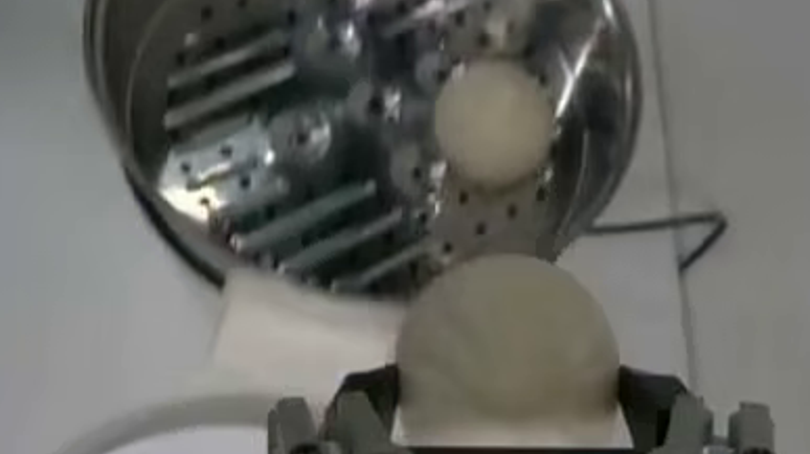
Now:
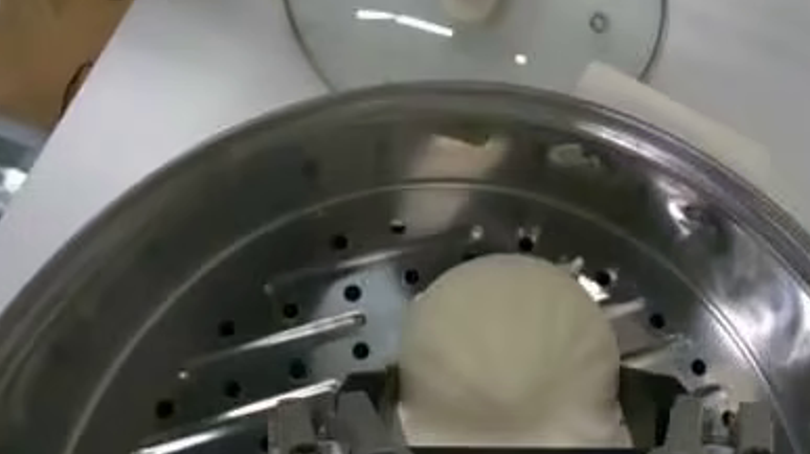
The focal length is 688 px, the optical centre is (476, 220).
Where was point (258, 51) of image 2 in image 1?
out of view
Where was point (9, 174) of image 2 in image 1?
out of view
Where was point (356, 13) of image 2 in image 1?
out of view
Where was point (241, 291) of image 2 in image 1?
out of view
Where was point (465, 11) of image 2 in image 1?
out of view
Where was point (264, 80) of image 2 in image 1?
out of view
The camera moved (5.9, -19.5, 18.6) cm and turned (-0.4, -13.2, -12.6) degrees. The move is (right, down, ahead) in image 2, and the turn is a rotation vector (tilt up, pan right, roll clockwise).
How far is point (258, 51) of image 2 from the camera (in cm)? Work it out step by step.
Same point in image 1: out of view, so can't triangulate
Depth ≈ 47.3 cm
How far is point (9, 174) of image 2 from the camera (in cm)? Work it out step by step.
Same point in image 1: out of view, so can't triangulate
Depth ≈ 98.4 cm
